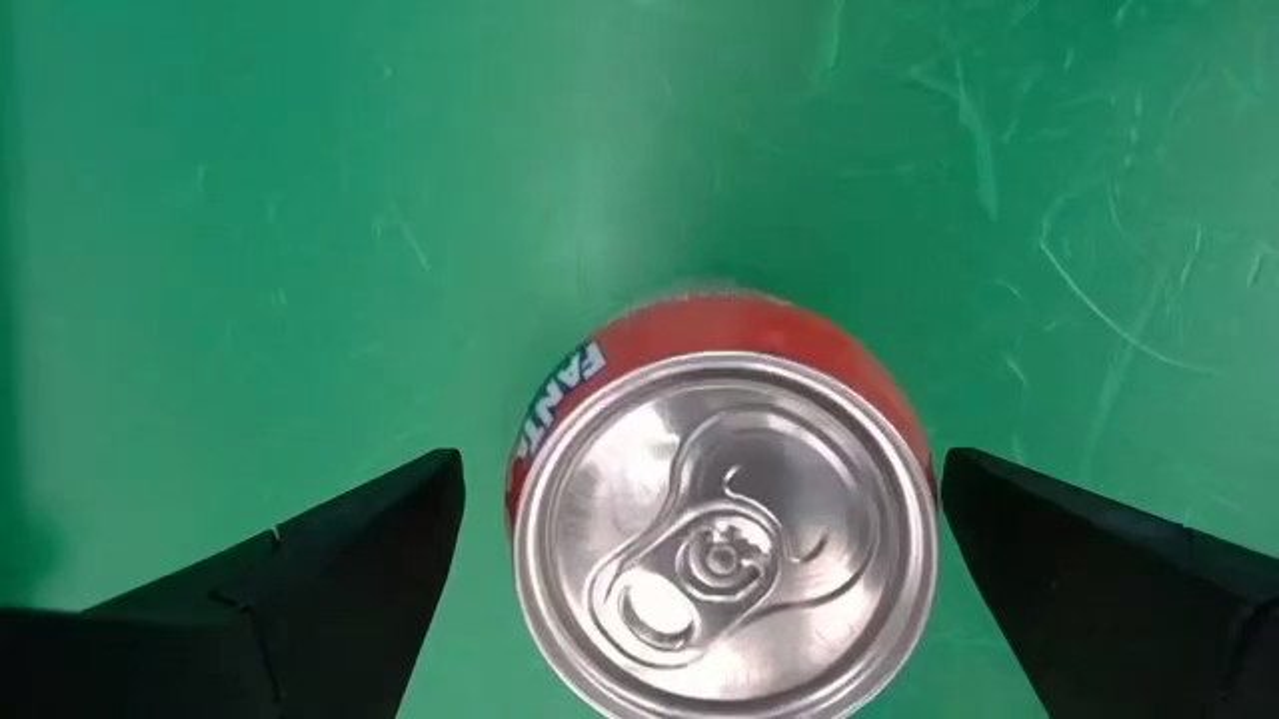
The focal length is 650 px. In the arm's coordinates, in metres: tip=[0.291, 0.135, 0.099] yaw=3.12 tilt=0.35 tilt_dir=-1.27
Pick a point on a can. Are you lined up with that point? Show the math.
Can: at (722, 510)
Where the gripper would land: (705, 478)
Gap right in the picture ~ 0.003 m
Gap up in the picture ~ -0.005 m
Picture right, in the arm's axes = (cos(yaw), sin(yaw)) = (cos(3.12), sin(3.12)) = (-1.000, 0.022)
Picture up, in the arm's axes = (-sin(yaw), cos(yaw)) = (-0.022, -1.000)
Move = gap right * picture right + gap up * picture up = 0.003 * (-1.000, 0.022) + (-0.005) * (-0.022, -1.000) = (-0.003, 0.005) m
New position = tip + move = (0.291, 0.135) + (-0.003, 0.005) = (0.288, 0.140) m
Distance to move = sqrt((-0.003)**2 + 0.005**2) = 0.006 m
Lined up (within 0.02 m)? 0.006 < 0.02, so yes
